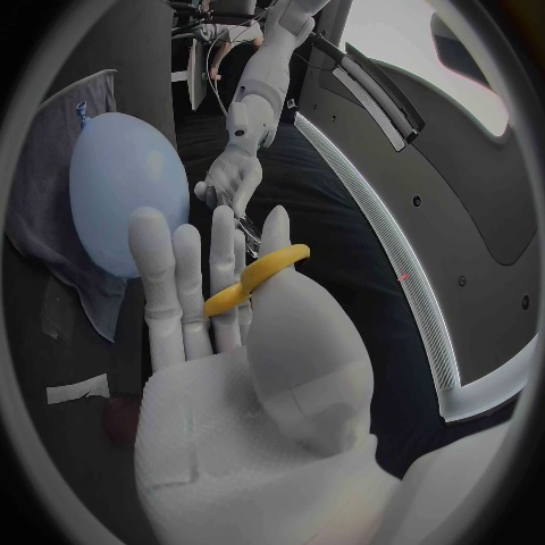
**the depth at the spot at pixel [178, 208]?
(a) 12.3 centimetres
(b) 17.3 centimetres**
b

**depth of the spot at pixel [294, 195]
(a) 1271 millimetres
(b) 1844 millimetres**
a

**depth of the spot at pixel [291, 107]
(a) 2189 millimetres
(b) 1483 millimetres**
a

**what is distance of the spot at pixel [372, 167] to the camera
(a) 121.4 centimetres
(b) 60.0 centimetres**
a

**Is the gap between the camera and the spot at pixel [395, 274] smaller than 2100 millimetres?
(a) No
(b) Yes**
b

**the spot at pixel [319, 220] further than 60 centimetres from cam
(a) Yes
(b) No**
a

